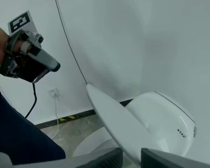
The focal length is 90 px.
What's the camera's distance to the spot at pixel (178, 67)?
522 mm

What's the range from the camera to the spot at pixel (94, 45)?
784 mm

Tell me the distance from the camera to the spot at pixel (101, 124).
1005 mm

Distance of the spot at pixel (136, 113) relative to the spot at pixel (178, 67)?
452 mm

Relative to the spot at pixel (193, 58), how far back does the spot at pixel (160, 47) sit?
272 mm

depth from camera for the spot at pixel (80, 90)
961 mm

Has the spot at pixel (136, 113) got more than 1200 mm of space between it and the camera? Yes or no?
no

